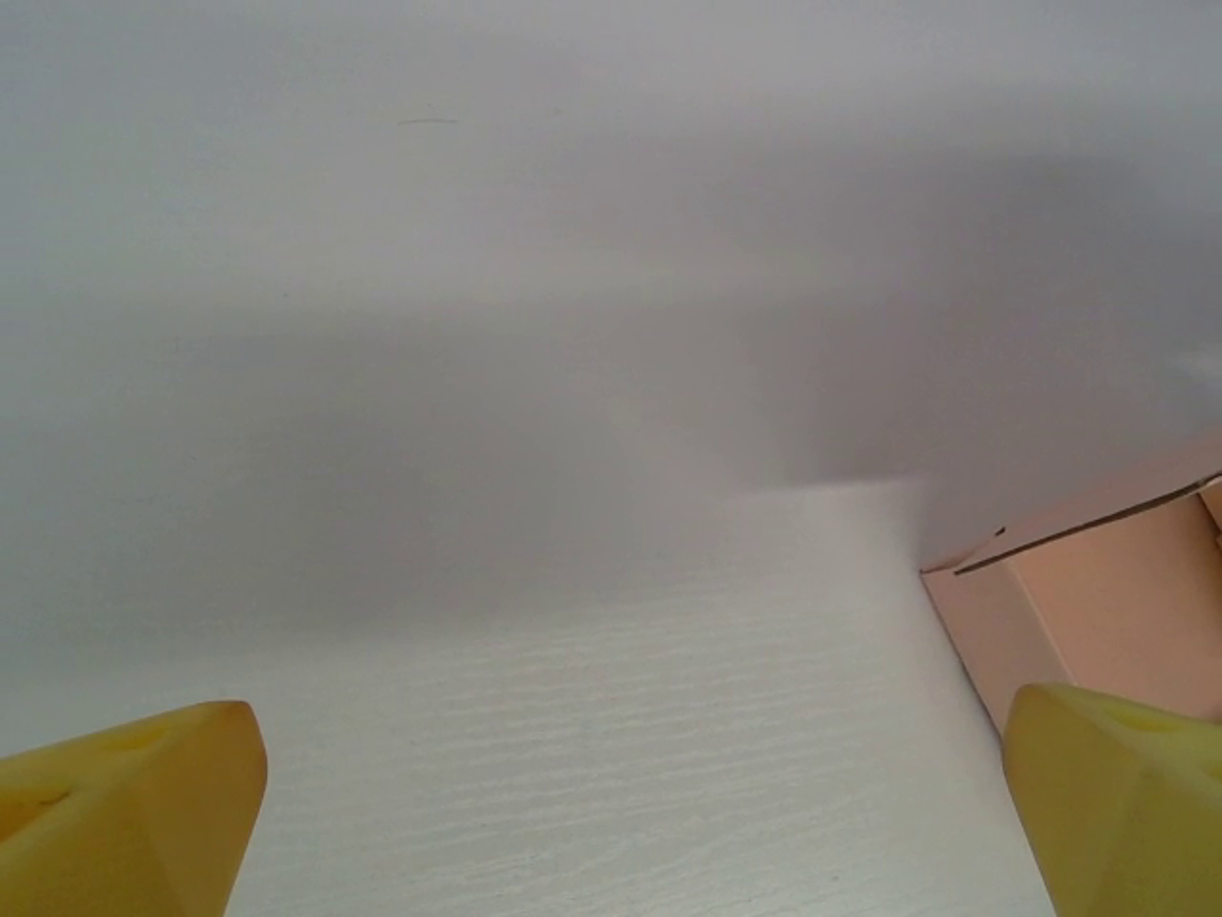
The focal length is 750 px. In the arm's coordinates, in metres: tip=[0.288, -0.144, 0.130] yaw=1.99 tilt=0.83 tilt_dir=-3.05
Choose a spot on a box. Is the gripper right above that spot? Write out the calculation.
Box: at (1127, 593)
Spot straight below the gripper: (476, 717)
Gap right in the image ≈ 0.226 m
Gap up in the image ≈ 0.041 m
Image right, in the arm's axes = (cos(yaw), sin(yaw)) = (cos(1.99), sin(1.99)) = (-0.407, 0.913)
Image up, in the arm's axes = (-sin(yaw), cos(yaw)) = (-0.913, -0.407)
Move = gap right * image right + gap up * image up = 0.226 * (-0.407, 0.913) + 0.041 * (-0.913, -0.407) = (-0.129, 0.190) m
Goal = tip + move = (0.288, -0.144) + (-0.129, 0.190) = (0.159, 0.046) m
Length of the move = sqrt((-0.129)^2 + 0.190^2) = 0.230 m
Lined up (within 0.02 m)? 0.230 >= 0.02, so no
